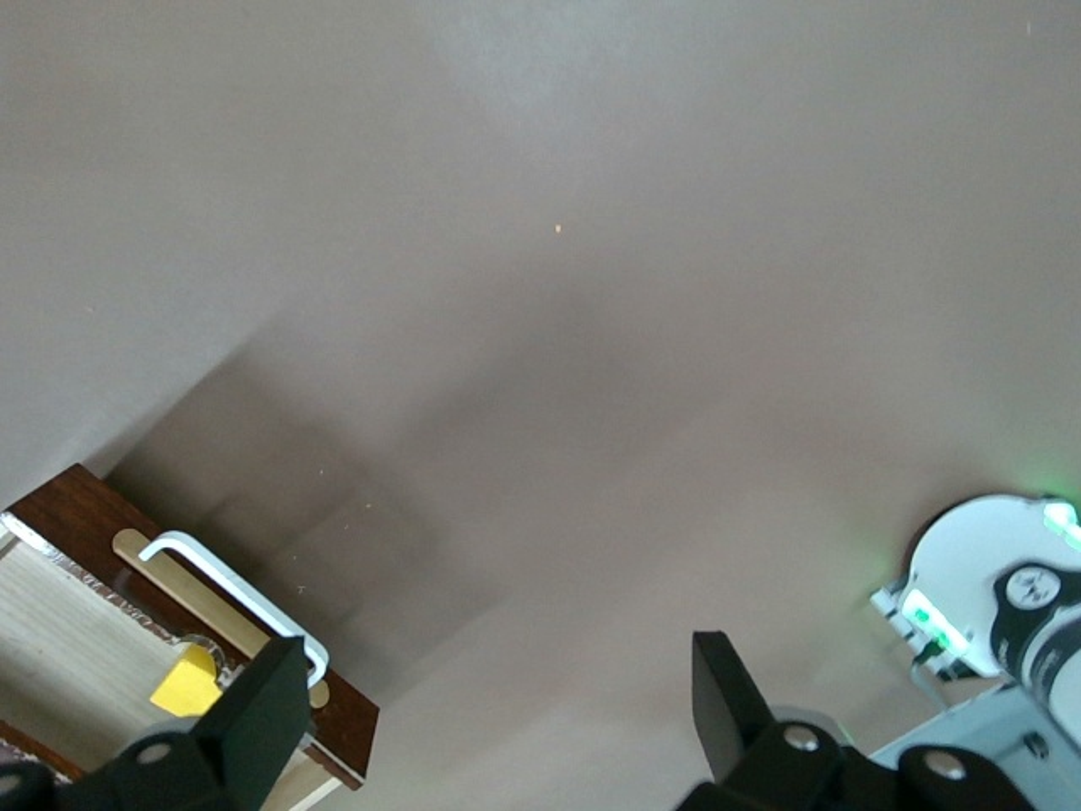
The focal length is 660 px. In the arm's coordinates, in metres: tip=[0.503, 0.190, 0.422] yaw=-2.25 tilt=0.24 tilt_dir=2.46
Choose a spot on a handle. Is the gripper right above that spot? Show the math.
Handle: pixel (227, 583)
Spot straight below the gripper: (527, 302)
Gap right in the picture ~ -0.223 m
Gap up in the picture ~ -0.176 m
Picture right, in the arm's axes = (cos(yaw), sin(yaw)) = (cos(-2.25), sin(-2.25)) = (-0.628, -0.778)
Picture up, in the arm's axes = (-sin(yaw), cos(yaw)) = (0.778, -0.628)
Move = gap right * picture right + gap up * picture up = -0.223 * (-0.628, -0.778) + (-0.176) * (0.778, -0.628) = (0.003, 0.284) m
Target = tip + move = (0.503, 0.190) + (0.003, 0.284) = (0.506, 0.474) m
Distance to move = sqrt(0.003**2 + 0.284**2) = 0.284 m
Lined up (within 0.02 m)? 0.284 >= 0.02, so no
